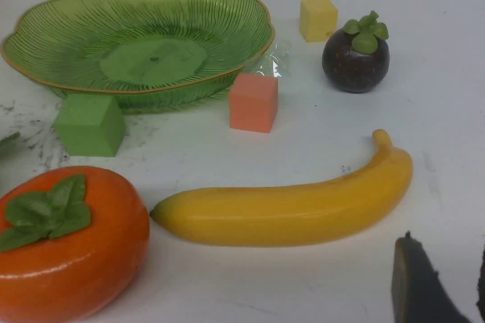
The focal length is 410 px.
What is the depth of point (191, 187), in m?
0.31
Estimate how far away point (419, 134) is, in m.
0.36
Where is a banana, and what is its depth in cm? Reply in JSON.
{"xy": [285, 209], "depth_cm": 25.5}
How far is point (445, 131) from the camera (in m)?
0.37
